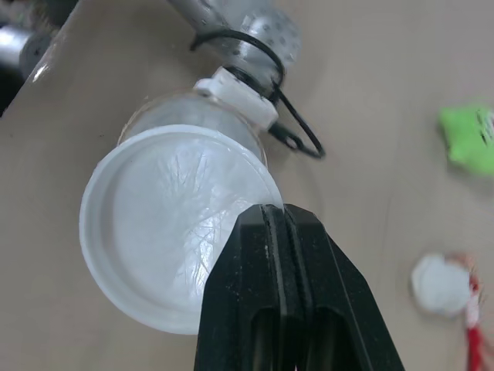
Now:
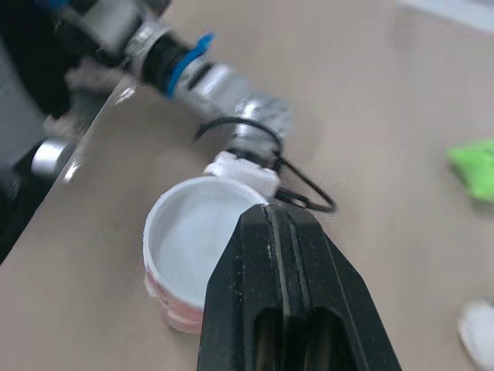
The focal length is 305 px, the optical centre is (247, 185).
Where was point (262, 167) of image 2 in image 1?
[260, 96]
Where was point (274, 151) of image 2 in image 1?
[273, 82]
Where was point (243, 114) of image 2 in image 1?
[249, 31]
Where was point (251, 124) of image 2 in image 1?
[255, 44]
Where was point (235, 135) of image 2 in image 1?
[236, 53]
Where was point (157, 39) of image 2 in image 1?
out of view
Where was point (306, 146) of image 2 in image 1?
[304, 80]
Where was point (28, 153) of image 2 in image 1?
out of view
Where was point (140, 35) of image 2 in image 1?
out of view
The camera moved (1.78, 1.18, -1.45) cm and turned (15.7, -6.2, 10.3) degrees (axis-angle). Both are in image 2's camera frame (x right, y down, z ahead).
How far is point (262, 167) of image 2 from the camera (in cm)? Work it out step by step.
Match in image 1: (260, 96)
Lens distortion: small
Corrected for the turn = (260, 96) rotated by (-15.7, 6.2, -10.3) degrees = (284, 177)
Disparity in x = 284 - 262 = 22 px
Pixels from centre = 284 - 247 = 37 px
Depth = (focal length · move right - pixels from centre · move ahead) / disparity = (305 · 1.78 - 37 · (-1.45)) / 22 = (542.9 - (-53.65)) / 22 = 596.55 / 22 = 27.1 cm
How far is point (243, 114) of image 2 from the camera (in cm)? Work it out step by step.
Match in image 1: (249, 31)
Lens distortion: small
Corrected for the turn = (249, 31) rotated by (-15.7, 6.2, -10.3) degrees = (262, 124)
Disparity in x = 262 - 243 = 19 px
Pixels from centre = 262 - 247 = 15 px
Depth = (focal length · move right - pixels from centre · move ahead) / disparity = (305 · 1.78 - 15 · (-1.45)) / 19 = (542.9 - (-21.75)) / 19 = 564.65 / 19 = 29.7 cm
